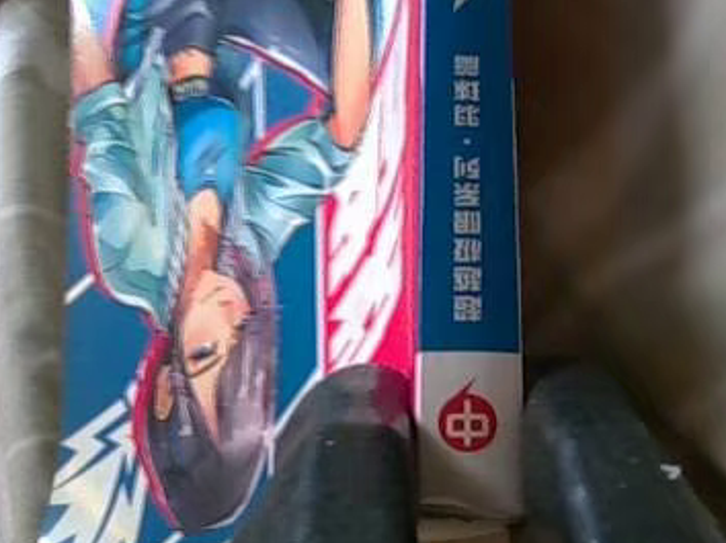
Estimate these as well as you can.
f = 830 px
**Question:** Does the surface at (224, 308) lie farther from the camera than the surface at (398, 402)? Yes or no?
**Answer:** Yes

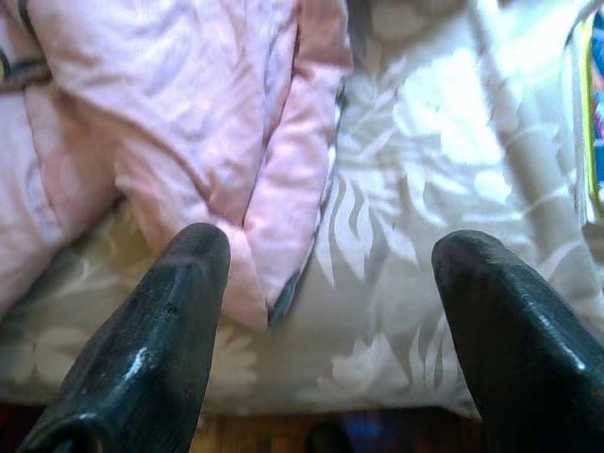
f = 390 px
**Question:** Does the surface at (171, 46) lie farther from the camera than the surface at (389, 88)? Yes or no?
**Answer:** No

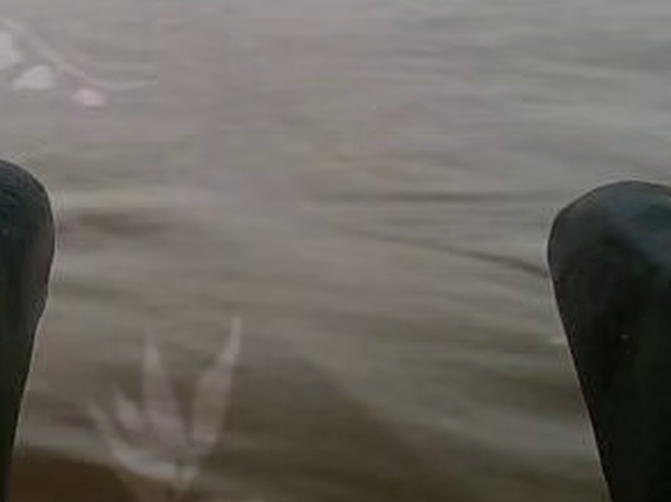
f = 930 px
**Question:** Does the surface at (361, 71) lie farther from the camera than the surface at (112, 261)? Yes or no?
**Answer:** Yes

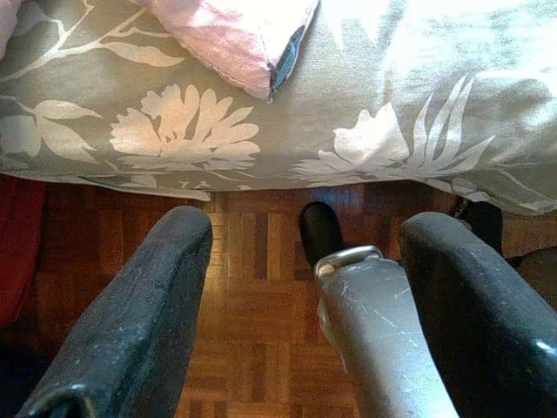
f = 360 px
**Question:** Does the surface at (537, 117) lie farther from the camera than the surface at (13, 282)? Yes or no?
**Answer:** No

